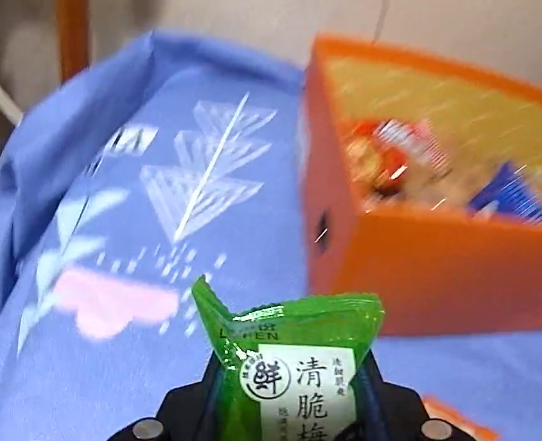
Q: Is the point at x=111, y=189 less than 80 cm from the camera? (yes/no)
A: yes
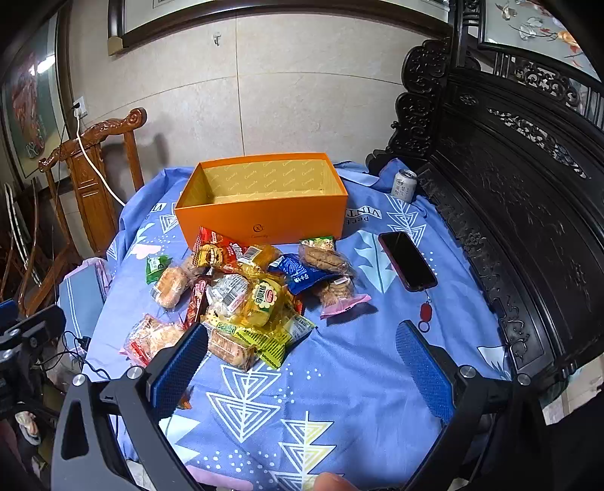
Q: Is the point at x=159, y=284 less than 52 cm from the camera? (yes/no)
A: yes
